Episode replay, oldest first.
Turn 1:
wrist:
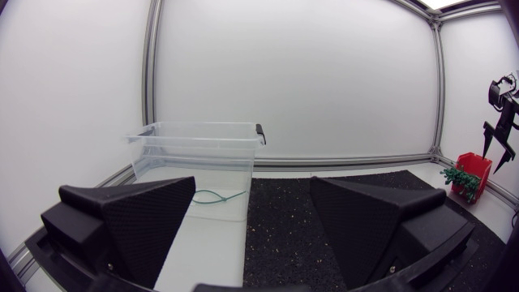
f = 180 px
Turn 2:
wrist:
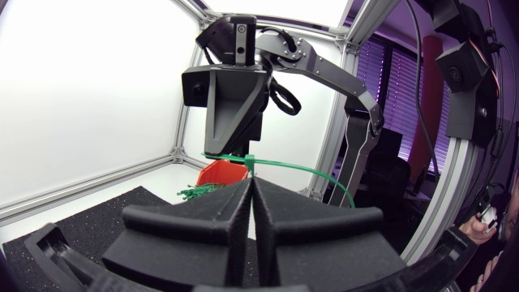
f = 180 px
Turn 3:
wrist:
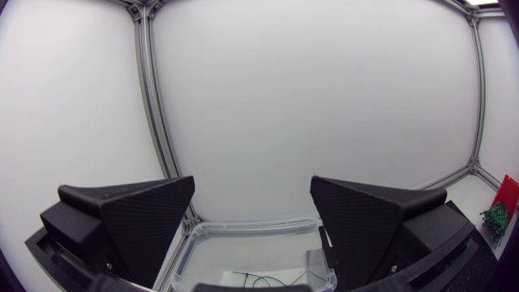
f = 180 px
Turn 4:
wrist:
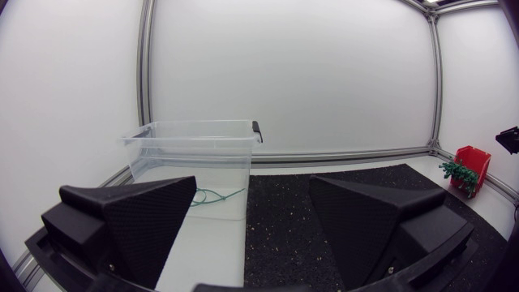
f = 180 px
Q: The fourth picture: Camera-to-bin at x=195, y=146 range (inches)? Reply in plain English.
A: Estimated at 11.2 in.
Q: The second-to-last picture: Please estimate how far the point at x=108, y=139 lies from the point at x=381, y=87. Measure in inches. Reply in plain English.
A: roughly 26.5 in
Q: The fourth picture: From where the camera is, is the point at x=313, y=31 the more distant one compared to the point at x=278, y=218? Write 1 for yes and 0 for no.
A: 1
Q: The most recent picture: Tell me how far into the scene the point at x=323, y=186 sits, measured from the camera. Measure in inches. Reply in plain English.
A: Looks like 3.6 in.
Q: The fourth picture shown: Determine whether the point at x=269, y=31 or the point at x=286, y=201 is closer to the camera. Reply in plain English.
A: The point at x=286, y=201 is nearer.
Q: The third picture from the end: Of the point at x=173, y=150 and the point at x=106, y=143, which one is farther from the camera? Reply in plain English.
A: The point at x=173, y=150 is more distant.
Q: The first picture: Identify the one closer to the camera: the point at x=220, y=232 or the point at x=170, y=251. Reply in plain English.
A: The point at x=170, y=251 is closer.
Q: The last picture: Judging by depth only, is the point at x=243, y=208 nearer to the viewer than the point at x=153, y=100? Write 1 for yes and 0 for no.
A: 1
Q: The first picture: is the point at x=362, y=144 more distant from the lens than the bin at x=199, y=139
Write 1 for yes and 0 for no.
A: 1
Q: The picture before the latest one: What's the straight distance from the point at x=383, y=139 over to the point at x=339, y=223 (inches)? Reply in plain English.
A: Just about 19.3 in.
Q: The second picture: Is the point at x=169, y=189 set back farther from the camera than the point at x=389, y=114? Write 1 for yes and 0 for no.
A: 0
